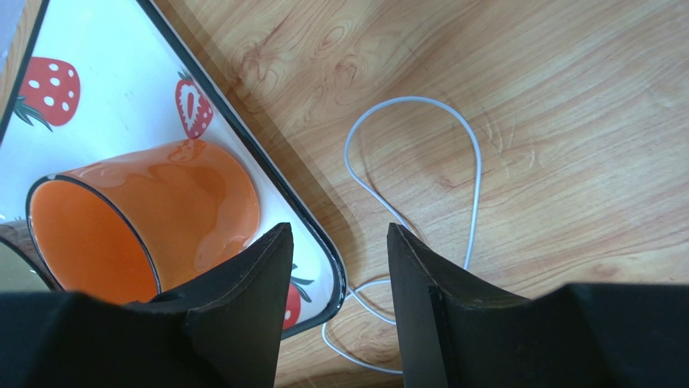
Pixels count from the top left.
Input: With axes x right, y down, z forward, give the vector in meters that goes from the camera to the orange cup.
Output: [-0.084, 0.011, 0.147]
